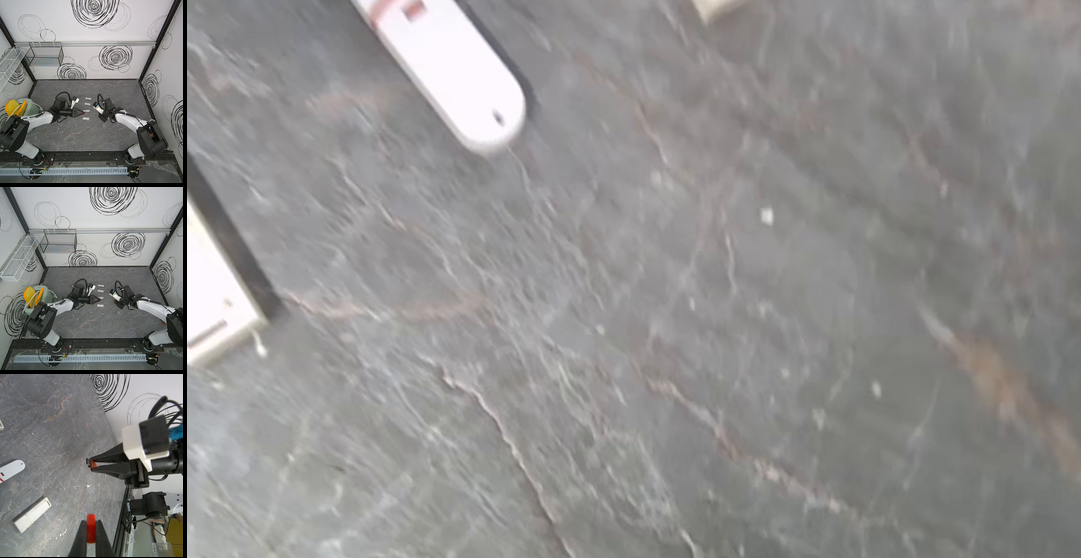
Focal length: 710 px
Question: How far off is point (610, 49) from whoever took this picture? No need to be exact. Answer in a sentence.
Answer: Point (610, 49) sits about 7 in away.

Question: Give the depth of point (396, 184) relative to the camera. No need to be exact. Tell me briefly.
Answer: Approximately 6 in.

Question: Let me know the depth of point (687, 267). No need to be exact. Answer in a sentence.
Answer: Its depth is about 7 in.

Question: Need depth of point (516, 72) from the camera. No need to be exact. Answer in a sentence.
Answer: Its depth is about 7 in.

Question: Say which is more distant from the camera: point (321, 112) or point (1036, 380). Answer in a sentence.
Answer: The farther one is point (1036, 380).

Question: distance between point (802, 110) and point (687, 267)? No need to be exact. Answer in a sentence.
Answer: The distance is about 2 in.

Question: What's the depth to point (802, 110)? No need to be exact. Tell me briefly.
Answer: Depth: 8 in.

